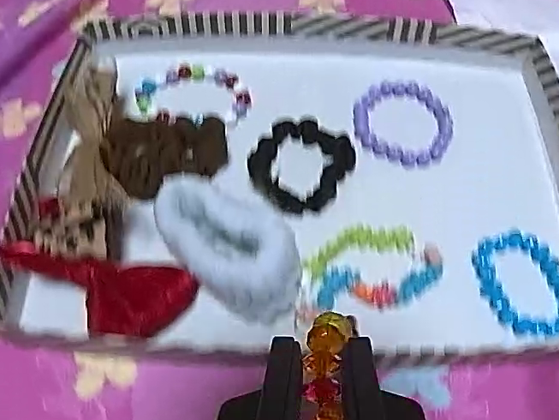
Q: Is the pixel column number of the red bow lower than that of the image's centre column? Format: JSON
A: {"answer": "yes"}
Q: If tape were laid horizontally from the left edge of the picture, which would it reach using less tape, the white scrunchie @ (x=235, y=243) or the red bow? Format: JSON
A: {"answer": "the red bow"}
Q: From the camera's view, can you rule out the white scrunchie @ (x=235, y=243) being to the left of the black scrunchie @ (x=340, y=159)? Format: JSON
A: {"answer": "no"}
